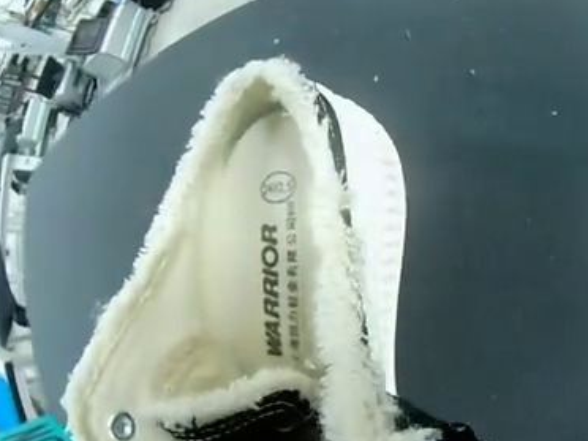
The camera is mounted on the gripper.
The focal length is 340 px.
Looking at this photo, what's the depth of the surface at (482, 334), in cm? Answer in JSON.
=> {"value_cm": 13.2}
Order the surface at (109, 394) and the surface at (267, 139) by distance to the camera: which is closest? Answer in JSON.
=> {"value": "surface at (109, 394)"}
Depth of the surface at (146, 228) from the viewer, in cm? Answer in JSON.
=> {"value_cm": 24.9}
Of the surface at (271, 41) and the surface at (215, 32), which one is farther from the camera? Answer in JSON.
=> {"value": "surface at (215, 32)"}
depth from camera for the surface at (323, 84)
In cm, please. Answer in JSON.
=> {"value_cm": 18.6}
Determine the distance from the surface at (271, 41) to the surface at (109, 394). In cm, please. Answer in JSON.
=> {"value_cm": 22.0}
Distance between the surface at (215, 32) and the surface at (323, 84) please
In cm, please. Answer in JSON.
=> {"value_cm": 12.8}
